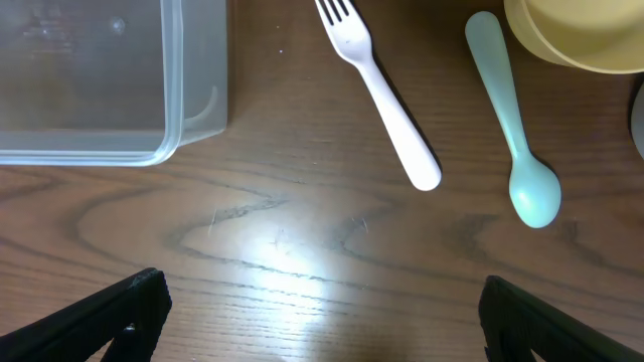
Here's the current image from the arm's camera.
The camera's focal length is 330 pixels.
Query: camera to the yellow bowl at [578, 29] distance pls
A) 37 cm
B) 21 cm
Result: B)
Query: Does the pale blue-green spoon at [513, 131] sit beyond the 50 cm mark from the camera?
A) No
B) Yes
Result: A)
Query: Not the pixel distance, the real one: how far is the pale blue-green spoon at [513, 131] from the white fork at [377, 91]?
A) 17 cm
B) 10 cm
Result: B)
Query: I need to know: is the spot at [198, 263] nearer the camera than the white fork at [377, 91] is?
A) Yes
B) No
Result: B)
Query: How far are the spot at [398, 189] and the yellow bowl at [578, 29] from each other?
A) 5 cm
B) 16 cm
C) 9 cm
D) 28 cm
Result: B)
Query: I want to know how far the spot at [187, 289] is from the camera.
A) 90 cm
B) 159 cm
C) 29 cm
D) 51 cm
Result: C)
